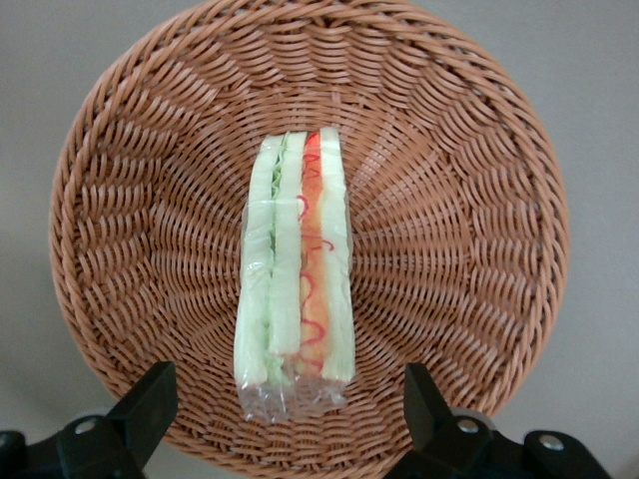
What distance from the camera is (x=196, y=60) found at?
0.21 m

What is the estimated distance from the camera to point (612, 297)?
269mm

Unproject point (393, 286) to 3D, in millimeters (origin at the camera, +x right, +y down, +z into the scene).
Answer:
(49, 29, 264)

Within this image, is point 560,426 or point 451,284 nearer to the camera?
point 451,284

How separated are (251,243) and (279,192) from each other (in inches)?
1.26

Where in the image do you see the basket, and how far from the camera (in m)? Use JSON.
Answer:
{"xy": [458, 249], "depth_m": 0.254}

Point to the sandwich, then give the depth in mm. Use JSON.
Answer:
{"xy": [295, 289], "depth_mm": 159}

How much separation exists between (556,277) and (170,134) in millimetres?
243

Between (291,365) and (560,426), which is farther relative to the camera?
(560,426)

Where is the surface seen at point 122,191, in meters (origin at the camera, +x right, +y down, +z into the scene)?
(-0.125, -0.033, 0.240)

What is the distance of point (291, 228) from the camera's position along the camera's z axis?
17.7 centimetres

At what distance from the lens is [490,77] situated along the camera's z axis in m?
0.19

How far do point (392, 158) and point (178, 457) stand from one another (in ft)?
0.98

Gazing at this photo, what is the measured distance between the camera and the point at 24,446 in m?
0.11

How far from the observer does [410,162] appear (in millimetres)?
246

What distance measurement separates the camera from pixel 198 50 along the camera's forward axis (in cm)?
20.3

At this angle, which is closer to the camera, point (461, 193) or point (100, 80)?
point (100, 80)

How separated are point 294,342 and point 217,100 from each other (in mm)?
165

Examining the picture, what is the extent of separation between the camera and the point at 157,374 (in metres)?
0.13
